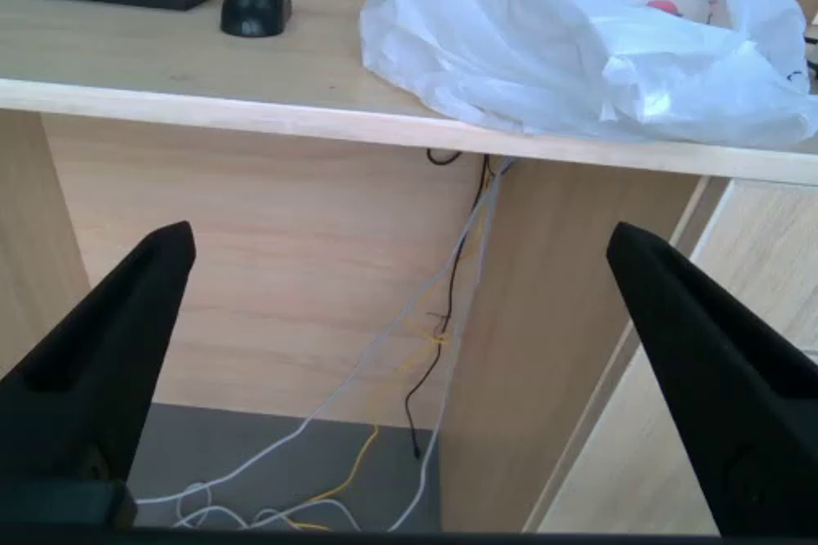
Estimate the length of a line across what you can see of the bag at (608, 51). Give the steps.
Physical size: about 28.2 cm
Edges: (362, 51), (804, 51)
Size in pixels = 804 - 362 = 442 px
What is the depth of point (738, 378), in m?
0.082
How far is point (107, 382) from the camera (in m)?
0.082
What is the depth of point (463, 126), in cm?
31.6
